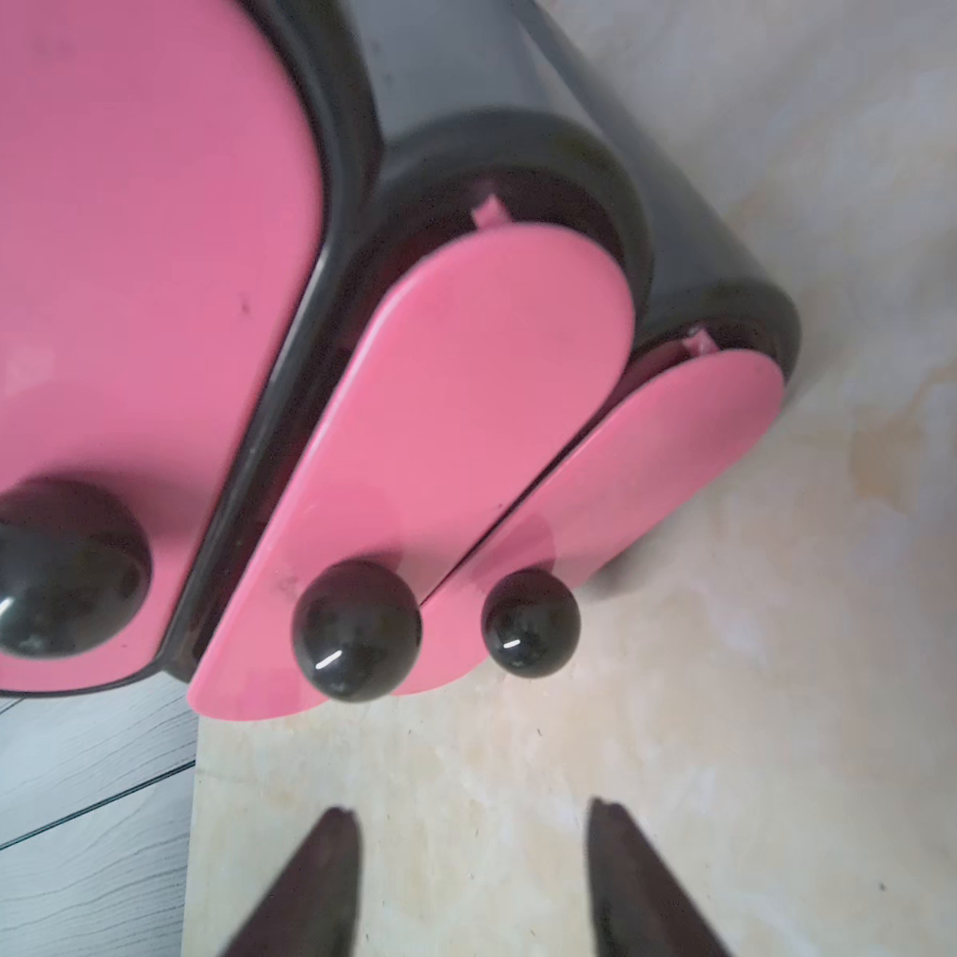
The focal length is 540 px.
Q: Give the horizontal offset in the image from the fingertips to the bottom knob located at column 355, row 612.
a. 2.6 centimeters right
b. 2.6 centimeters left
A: b
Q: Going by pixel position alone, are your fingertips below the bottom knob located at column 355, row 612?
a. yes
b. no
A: a
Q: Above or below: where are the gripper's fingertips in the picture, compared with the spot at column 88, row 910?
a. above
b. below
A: a
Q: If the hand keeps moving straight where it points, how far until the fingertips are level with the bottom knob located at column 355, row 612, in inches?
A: 1.1 inches
